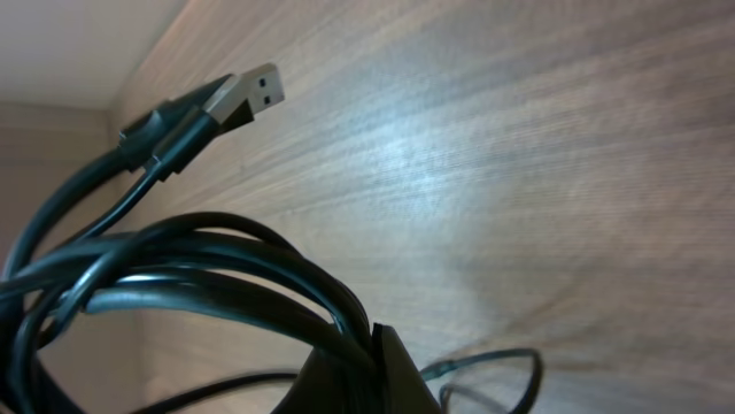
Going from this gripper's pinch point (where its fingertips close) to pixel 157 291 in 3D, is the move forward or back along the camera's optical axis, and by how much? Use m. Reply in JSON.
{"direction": "back", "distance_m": 0.021}

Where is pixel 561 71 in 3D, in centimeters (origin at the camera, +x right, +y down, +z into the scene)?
(9.5, -6.4, 17.8)

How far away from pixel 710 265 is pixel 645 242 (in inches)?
0.86

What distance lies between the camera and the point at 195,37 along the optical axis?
1.465 ft

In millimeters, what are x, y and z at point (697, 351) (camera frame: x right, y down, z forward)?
(139, 60, 153)

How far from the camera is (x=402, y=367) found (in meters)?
0.07

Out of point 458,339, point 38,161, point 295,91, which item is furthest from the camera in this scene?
point 38,161

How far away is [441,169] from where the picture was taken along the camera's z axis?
0.753 ft

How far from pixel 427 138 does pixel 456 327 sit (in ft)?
0.39

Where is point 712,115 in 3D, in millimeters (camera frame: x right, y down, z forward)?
(135, -35, 143)

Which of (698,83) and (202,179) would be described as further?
(202,179)

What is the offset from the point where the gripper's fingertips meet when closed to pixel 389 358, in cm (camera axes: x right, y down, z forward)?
(0.5, -0.5, -2.2)

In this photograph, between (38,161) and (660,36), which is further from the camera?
(38,161)

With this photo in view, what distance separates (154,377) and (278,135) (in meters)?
0.65

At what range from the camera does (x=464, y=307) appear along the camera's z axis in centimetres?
22.8

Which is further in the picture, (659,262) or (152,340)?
(152,340)

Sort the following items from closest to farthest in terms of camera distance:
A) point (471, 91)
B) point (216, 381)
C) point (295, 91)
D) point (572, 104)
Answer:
point (572, 104) < point (471, 91) < point (295, 91) < point (216, 381)

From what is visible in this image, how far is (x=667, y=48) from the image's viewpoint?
150mm

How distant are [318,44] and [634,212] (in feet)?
0.80

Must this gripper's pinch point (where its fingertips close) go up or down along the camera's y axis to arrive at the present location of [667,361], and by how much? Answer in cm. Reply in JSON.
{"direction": "down", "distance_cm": 3.3}

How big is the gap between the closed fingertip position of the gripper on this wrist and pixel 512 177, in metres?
0.14

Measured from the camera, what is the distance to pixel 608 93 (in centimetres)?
16.5

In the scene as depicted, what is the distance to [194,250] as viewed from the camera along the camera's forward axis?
0.265 ft

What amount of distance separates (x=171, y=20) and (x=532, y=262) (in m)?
0.53

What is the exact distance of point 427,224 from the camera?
9.50 inches

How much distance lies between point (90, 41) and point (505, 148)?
0.60 metres

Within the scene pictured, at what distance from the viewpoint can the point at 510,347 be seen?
210 millimetres
